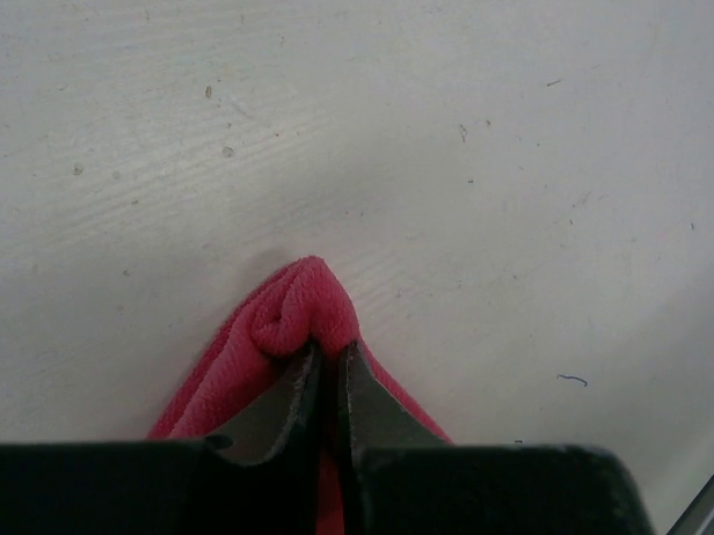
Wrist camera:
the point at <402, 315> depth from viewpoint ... 175 mm.
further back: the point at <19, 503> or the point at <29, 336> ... The point at <29, 336>.
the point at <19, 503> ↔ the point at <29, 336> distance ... 110 mm.
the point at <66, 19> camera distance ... 122 mm.
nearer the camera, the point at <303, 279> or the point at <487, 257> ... The point at <303, 279>.
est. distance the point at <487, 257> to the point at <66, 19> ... 166 mm.
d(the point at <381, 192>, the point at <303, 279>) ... 50 mm.
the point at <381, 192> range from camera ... 169 mm.
